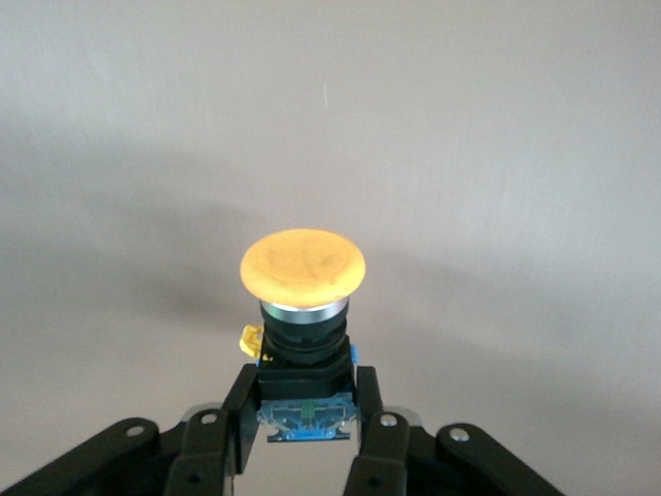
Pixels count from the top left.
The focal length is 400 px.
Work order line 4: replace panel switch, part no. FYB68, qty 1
Which of the round orange cap seen at (304,266) and point (169,385) is the camera farther from?
Answer:
point (169,385)
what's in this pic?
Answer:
A black two-fingered gripper is holding a push-button switch with a round yellow-orange cap, a silver collar and a translucent blue base, against a plain grey background.
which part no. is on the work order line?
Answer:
FYB68
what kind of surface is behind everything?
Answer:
It's a plain, smooth grey surface with soft shadows and reflections on it.
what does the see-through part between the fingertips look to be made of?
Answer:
It looks like clear blue-tinted plastic.
